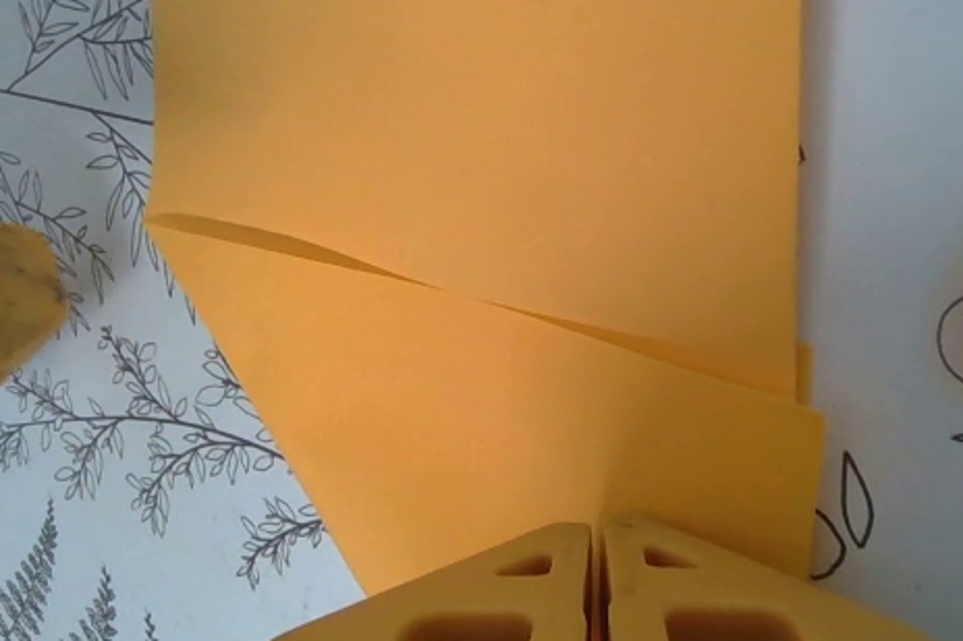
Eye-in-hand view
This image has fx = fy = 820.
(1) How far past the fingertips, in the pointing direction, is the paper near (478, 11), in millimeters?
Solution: Estimated 29 mm.
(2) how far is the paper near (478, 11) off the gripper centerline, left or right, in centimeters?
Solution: Around 1.4 cm left.
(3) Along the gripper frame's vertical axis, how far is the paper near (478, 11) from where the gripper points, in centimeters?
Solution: Move 5.6 cm up.
